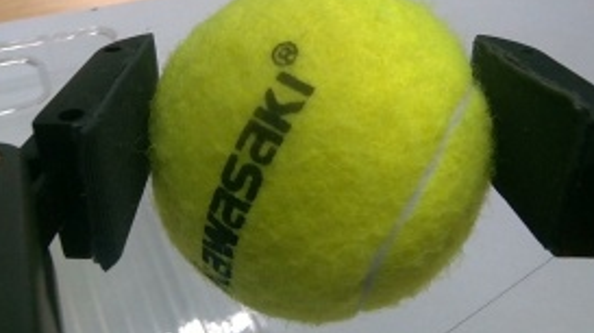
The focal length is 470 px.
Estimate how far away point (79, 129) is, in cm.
6.8
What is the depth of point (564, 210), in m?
0.076
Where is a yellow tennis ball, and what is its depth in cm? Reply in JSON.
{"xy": [318, 144], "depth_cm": 6.1}
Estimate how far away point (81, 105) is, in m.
0.074
